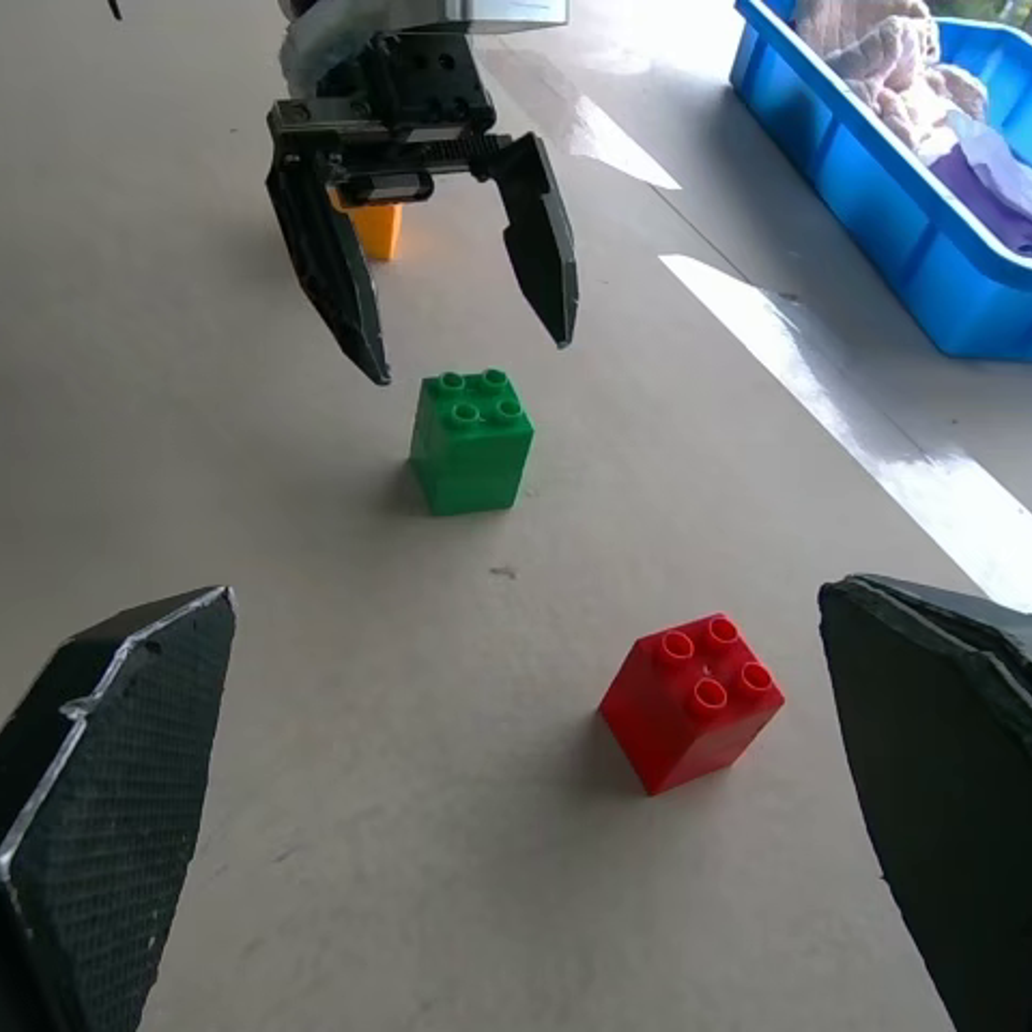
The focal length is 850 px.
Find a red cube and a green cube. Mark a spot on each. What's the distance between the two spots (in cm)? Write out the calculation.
Red cube: pixel (693, 697), depth ≈ 21.3 cm
Green cube: pixel (474, 431), depth ≈ 27.6 cm
Gap in the image plane ≈ 9.1 cm
Depth gap = 27.6 - 21.3 = 6.3 cm
Straight-line distance = sqrt(gap in the image plane^2 + depth gap^2) = sqrt(9.1^2 + 6.3^2) = 11.1 cm
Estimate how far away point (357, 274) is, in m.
0.26
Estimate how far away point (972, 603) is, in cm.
8.1
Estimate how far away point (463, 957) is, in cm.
19.4
